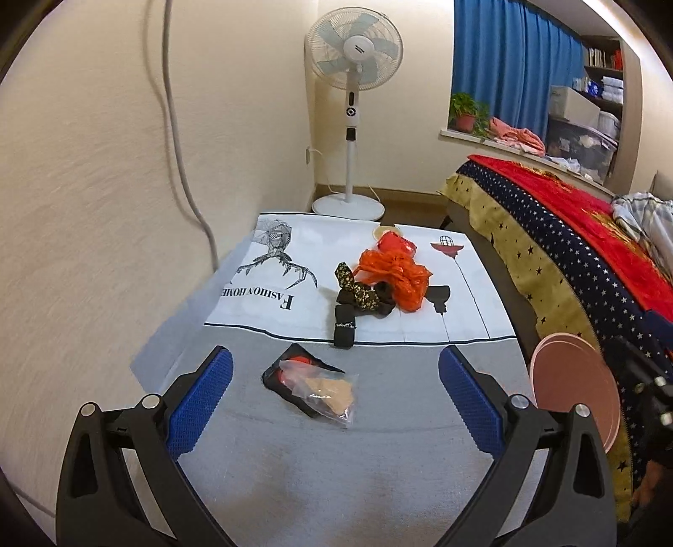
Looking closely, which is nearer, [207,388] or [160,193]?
[207,388]

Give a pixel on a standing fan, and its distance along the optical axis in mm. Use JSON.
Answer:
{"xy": [353, 104], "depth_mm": 1054}

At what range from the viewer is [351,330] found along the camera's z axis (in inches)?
12.93

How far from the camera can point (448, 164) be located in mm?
1419

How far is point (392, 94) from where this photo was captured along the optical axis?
116.8 centimetres

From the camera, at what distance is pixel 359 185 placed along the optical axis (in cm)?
152.9

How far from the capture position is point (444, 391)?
0.885ft

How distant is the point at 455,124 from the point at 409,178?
1.950ft

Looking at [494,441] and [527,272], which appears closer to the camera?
[494,441]

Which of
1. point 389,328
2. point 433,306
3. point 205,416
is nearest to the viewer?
point 205,416

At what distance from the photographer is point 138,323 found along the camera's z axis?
0.681 ft

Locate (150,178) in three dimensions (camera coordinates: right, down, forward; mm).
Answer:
(-199, -103, 210)

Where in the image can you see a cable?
[174,126]

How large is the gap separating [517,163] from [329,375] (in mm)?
1221

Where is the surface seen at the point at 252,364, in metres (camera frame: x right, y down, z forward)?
(-0.105, 0.111, 0.295)

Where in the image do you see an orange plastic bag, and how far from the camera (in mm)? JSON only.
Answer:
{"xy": [393, 275], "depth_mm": 398}

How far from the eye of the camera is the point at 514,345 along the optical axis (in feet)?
1.019

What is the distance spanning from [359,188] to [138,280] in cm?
147.0

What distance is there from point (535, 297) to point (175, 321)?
749 millimetres

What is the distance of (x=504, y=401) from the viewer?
65 mm

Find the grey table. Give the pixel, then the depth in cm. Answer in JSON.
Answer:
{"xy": [294, 471], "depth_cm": 19.7}

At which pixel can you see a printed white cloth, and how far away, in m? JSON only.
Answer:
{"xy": [294, 269], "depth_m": 0.449}

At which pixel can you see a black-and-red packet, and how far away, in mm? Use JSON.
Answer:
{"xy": [287, 395], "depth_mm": 266}
